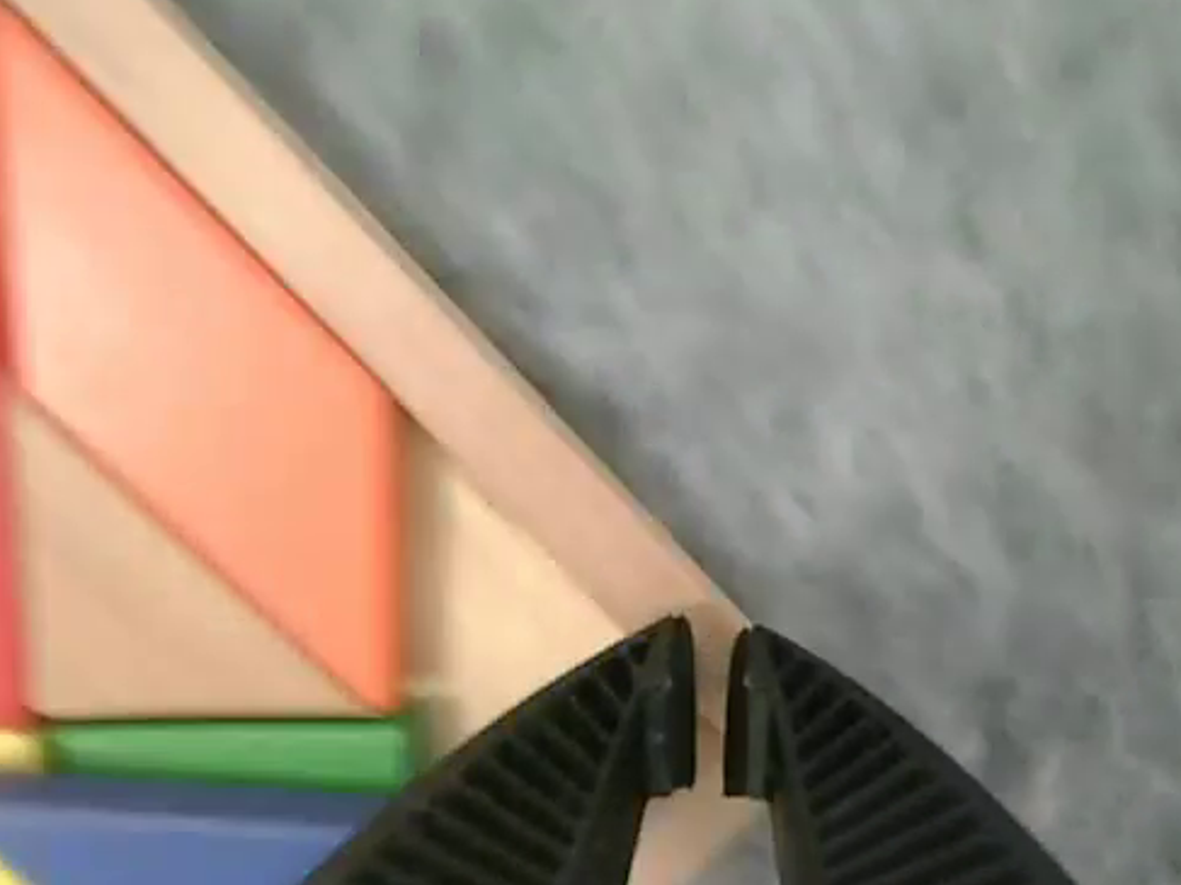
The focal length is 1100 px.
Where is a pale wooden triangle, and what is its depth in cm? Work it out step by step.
Position in the image: (137, 629)
Endpoints: (43, 713), (191, 552)
Size in pixels = sqrt((191 - 43)**2 + (713 - 552)**2) = 219 px
Actual size ~ 2.5 cm
Depth = focal length * actual size / size in pixels = 1100 * 2.5 / 219 = 12.6 cm
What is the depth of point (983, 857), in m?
0.092
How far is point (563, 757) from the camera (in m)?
0.106
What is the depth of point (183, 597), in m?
0.127
